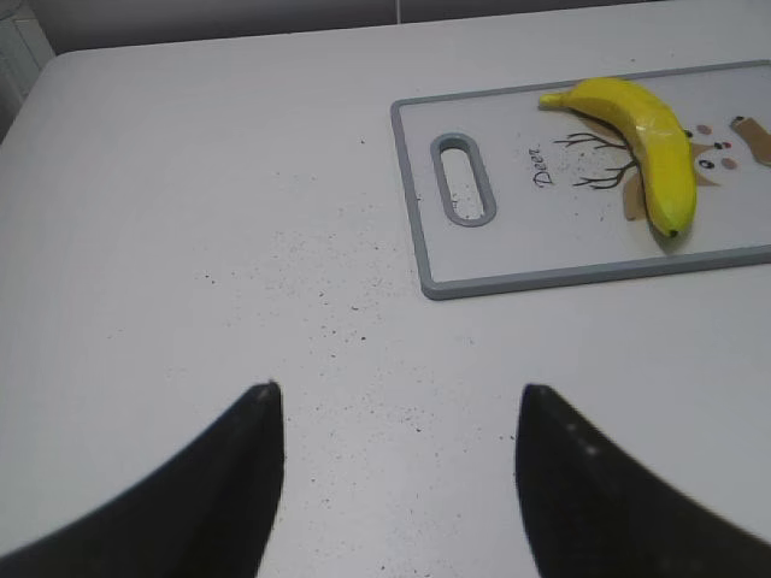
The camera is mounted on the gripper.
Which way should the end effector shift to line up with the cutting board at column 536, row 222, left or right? right
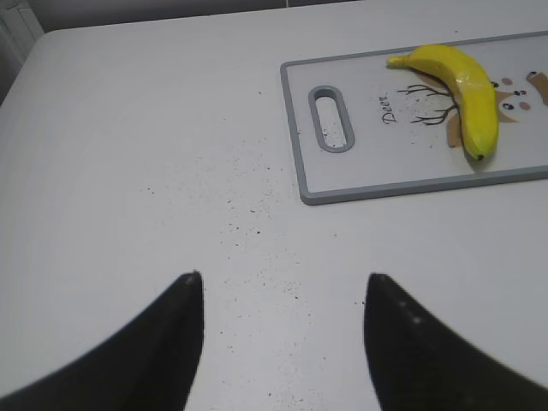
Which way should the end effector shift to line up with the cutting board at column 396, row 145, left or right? right
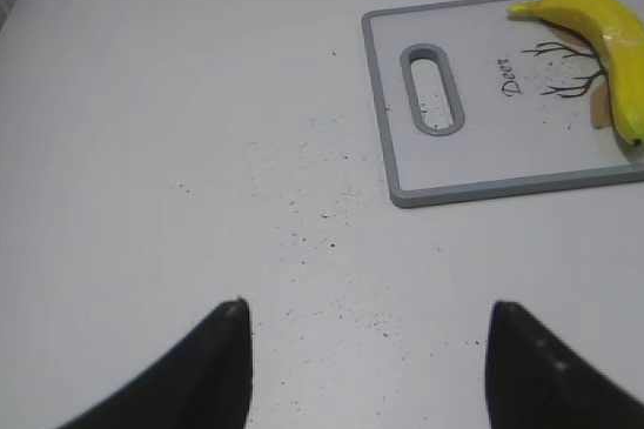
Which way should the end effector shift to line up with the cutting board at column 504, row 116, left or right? right
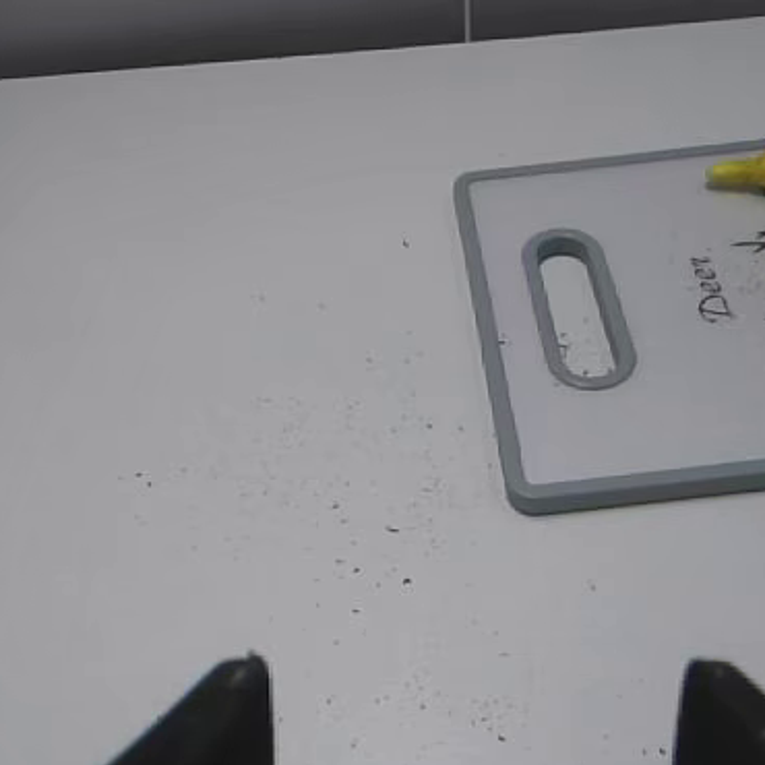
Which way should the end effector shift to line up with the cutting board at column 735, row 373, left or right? right
